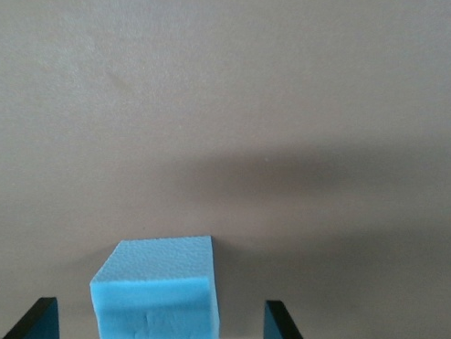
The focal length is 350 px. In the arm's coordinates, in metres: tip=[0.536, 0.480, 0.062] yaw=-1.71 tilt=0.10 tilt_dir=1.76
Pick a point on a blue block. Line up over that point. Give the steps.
Blue block: at (153, 289)
Going straight down, the gripper lands at: (164, 307)
Gap right in the image ~ -0.005 m
Gap up in the image ~ 0.009 m
Image right, in the arm's axes = (cos(yaw), sin(yaw)) = (cos(-1.71), sin(-1.71)) = (-0.139, -0.990)
Image up, in the arm's axes = (-sin(yaw), cos(yaw)) = (0.990, -0.139)
Move = gap right * image right + gap up * image up = -0.005 * (-0.139, -0.990) + 0.009 * (0.990, -0.139) = (0.010, 0.004) m
Goal = tip + move = (0.536, 0.480) + (0.010, 0.004) = (0.546, 0.484) m
Length of the move = sqrt(0.010**2 + 0.004**2) = 0.011 m
Lined up already (within 0.02 m)? 0.011 < 0.02, so yes
